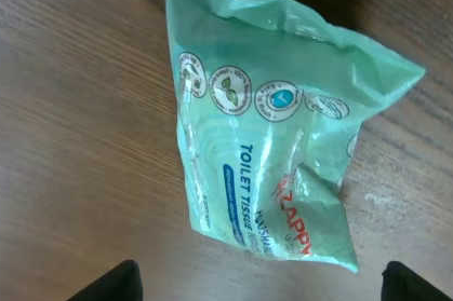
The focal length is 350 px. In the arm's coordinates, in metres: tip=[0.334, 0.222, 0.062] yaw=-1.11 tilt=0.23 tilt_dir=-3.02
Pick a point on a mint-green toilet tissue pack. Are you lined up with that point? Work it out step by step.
Mint-green toilet tissue pack: pixel (266, 136)
Where the gripper would land: (265, 195)
Offset right in the picture ≈ 0.000 m
Offset up in the picture ≈ 0.023 m
Picture right, in the arm's axes = (cos(yaw), sin(yaw)) = (cos(-1.11), sin(-1.11)) = (0.445, -0.896)
Picture up, in the arm's axes = (-sin(yaw), cos(yaw)) = (0.896, 0.445)
Move = offset right * picture right + offset up * picture up = 0.000 * (0.445, -0.896) + 0.023 * (0.896, 0.445) = (0.021, 0.010) m
Target = tip + move = (0.334, 0.222) + (0.021, 0.010) = (0.355, 0.232) m
Distance to move = sqrt(0.021^2 + 0.010^2) = 0.023 m
Lined up (within 0.02 m)? 0.023 >= 0.02, so no
